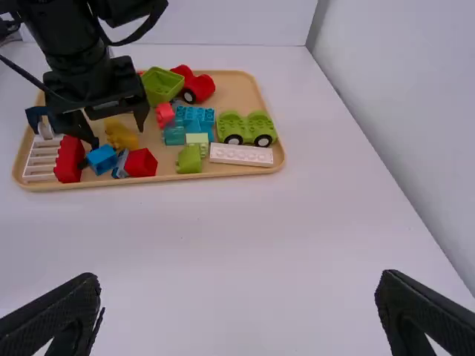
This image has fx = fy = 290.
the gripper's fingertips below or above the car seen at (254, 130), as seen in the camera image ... below
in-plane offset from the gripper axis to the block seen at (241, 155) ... 2 mm to the right, then 84 mm down
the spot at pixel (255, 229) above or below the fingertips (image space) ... above
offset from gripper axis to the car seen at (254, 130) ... 24 mm to the right, then 56 mm down
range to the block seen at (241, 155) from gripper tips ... 354 mm
